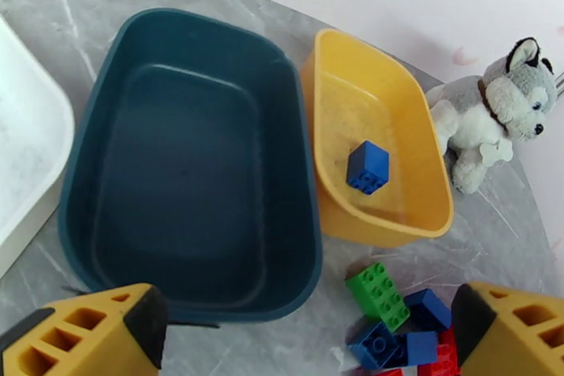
Query: Left of the end effector or right of it, where's the blue lego near (368,161)?
[A] right
[B] left
Result: A
Query: Say the move that gets the fingers lined up with the white tray near (35,110).
[A] 21.3 cm to the right / 1.7 cm up
[B] 21.3 cm to the left / 1.7 cm up
Result: B
Query: Is the dark teal tray near (189,192) left or right of the robot hand?
[A] right
[B] left
Result: B
Query: Approach-axis distance from fingertips to the plush husky, please.
[A] 62.3 cm
[B] 31.5 cm
Result: B
Query: What forward advance puts the fingertips level with the blue lego near (368,161)?
[A] 22.6 cm
[B] 35.9 cm
Result: A
Query: Figure out whether the plush husky lies left or right of the hand.
[A] left
[B] right
Result: B
